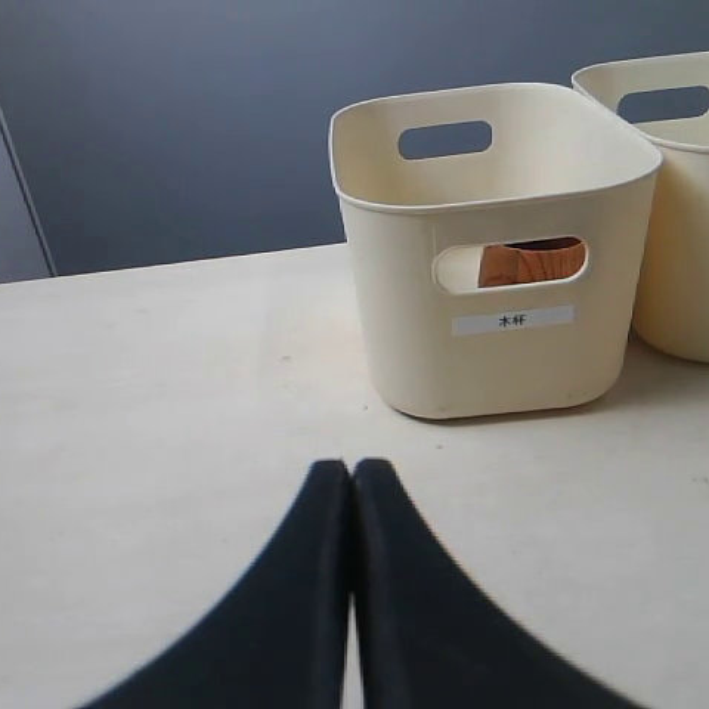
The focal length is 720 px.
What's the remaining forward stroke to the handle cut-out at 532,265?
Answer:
396 mm.
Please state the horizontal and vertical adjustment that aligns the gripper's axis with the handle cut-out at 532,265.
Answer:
Right 134 mm, then down 71 mm.
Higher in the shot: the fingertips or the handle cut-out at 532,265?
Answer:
The handle cut-out at 532,265.
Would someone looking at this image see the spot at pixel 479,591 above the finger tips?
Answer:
No.
